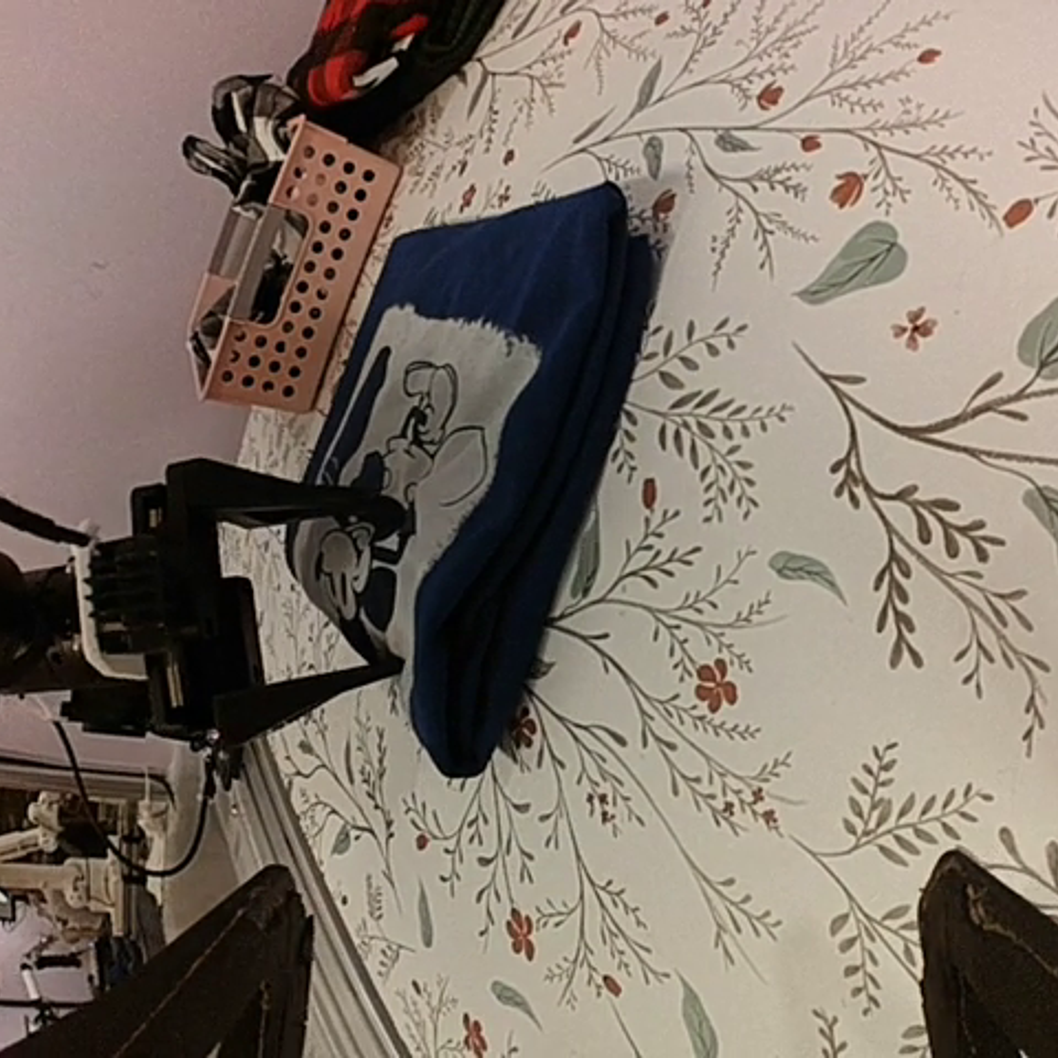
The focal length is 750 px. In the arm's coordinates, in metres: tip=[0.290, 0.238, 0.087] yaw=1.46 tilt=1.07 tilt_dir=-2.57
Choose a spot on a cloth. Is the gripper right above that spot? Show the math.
Cloth: pixel (483, 386)
Where the gripper would land: (896, 839)
Gap right in the picture ≈ -0.132 m
Gap up in the picture ≈ 0.153 m
Picture right, in the arm's axes = (cos(yaw), sin(yaw)) = (cos(1.46), sin(1.46)) = (0.111, 0.994)
Picture up, in the arm's axes = (-sin(yaw), cos(yaw)) = (-0.994, 0.111)
Move = gap right * picture right + gap up * picture up = -0.132 * (0.111, 0.994) + 0.153 * (-0.994, 0.111) = (-0.167, -0.114) m
Goal = tip + move = (0.290, 0.238) + (-0.167, -0.114) = (0.123, 0.124) m
Distance to move = sqrt((-0.167)^2 + (-0.114)^2) = 0.202 m
Lined up (within 0.02 m)? 0.202 >= 0.02, so no
